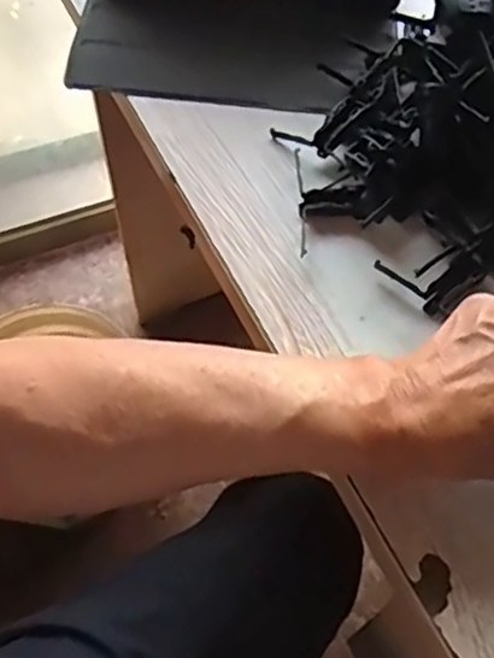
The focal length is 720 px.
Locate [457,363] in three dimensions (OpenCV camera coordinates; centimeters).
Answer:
(10.5, 1.7, 35.9)

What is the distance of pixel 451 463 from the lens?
364 millimetres

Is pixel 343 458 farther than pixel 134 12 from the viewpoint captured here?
No

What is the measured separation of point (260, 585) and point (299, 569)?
32 millimetres

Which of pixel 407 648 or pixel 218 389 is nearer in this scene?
pixel 218 389

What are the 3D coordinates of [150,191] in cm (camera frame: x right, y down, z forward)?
(-13.3, -18.9, 99.0)

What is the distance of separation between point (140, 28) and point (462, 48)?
0.879 ft

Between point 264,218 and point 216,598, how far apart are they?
29.7 centimetres

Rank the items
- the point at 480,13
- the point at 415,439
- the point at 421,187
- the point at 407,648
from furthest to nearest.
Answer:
the point at 407,648 → the point at 421,187 → the point at 480,13 → the point at 415,439

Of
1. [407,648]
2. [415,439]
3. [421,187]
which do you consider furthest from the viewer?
[407,648]

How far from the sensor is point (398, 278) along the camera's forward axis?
0.45 m

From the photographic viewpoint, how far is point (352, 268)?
45.5 centimetres

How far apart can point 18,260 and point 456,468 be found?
1.12 metres

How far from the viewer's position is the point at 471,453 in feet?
1.17

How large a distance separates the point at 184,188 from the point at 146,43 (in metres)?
0.17

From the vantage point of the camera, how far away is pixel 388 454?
36.4 centimetres

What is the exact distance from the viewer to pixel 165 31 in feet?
1.89

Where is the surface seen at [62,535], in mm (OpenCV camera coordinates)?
(-279, 311, 1172)

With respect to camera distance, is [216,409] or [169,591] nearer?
[216,409]

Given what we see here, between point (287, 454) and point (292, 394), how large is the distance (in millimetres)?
30

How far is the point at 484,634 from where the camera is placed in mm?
365

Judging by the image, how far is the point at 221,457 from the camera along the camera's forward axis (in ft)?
1.18

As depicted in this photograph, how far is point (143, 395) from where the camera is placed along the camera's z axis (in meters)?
0.35
